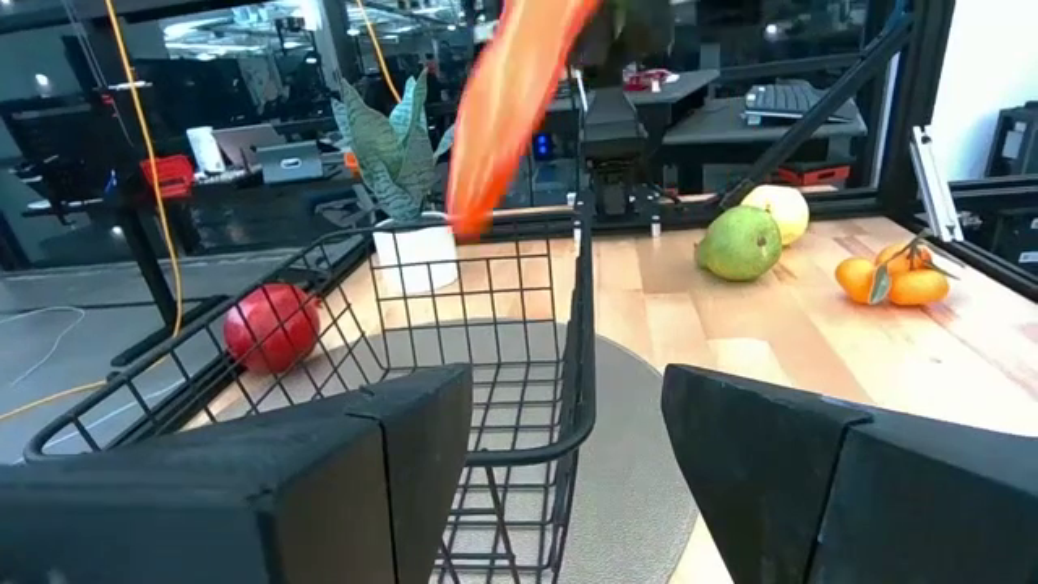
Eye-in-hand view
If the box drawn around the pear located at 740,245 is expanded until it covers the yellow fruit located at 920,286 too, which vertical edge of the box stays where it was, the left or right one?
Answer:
Left.
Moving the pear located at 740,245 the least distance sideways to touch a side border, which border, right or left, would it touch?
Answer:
Right.
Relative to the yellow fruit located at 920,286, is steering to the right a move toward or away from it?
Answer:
Toward.
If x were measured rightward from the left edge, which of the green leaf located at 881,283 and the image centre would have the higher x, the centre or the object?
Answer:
The object.
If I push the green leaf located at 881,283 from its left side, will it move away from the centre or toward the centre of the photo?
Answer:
Away from the centre.
